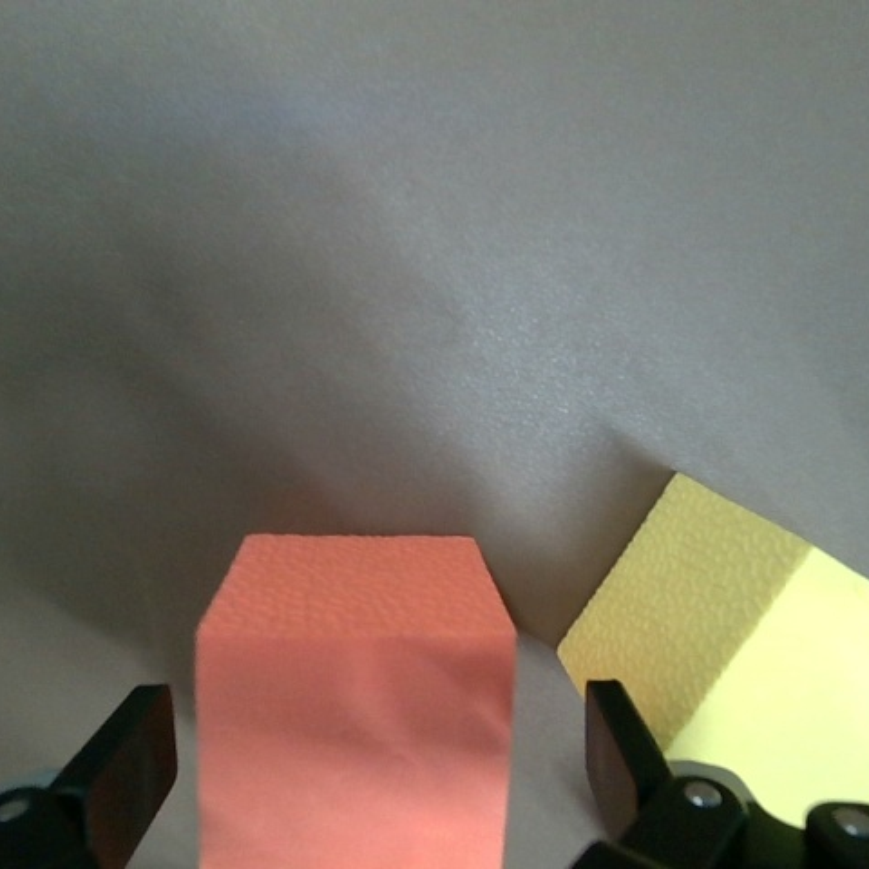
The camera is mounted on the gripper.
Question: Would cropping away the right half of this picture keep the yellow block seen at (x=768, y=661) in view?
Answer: No

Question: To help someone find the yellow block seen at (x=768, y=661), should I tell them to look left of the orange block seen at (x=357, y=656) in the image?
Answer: No

